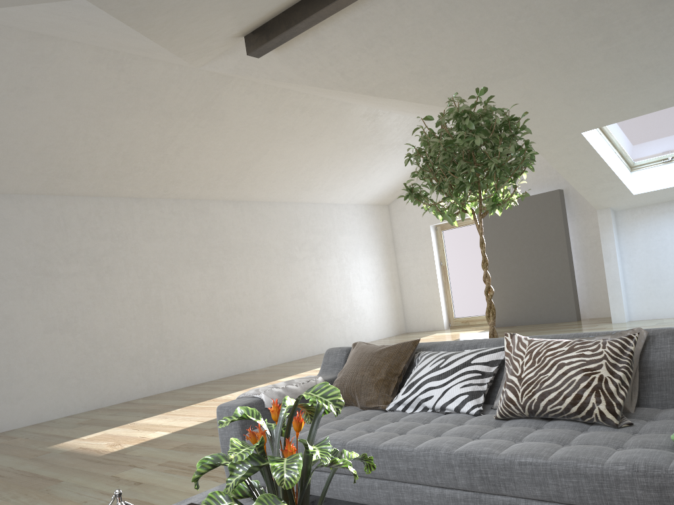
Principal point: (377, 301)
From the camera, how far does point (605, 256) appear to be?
8.73 metres

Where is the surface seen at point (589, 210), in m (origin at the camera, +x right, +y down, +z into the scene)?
(3.56, -1.53, 9.82)

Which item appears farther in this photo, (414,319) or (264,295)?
(414,319)

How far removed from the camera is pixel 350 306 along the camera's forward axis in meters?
11.3

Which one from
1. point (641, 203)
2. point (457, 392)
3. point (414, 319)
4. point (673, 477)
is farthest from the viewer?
point (414, 319)

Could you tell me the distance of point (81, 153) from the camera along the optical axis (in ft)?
22.5

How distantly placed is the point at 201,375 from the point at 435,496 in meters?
7.18

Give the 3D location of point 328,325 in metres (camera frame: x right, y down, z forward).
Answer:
(-0.90, 0.46, 10.82)

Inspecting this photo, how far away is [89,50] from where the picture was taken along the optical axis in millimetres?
5584

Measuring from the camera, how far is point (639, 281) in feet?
28.3

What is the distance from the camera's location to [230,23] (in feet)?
16.4

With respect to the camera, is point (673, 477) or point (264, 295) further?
point (264, 295)

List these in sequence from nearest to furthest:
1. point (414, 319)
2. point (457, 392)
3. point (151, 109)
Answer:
1. point (457, 392)
2. point (151, 109)
3. point (414, 319)

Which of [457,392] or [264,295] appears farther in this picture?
[264,295]

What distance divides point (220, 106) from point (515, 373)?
238 inches

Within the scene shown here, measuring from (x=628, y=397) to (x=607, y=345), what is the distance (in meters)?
0.22

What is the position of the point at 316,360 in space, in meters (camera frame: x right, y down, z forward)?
(-0.99, 0.98, 9.54)

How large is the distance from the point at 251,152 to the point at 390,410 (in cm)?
645

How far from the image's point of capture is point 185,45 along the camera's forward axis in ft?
16.7

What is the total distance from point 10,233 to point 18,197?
0.45 metres

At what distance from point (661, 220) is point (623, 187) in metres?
0.87

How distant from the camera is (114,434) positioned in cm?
552

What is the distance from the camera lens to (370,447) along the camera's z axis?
2.31 metres
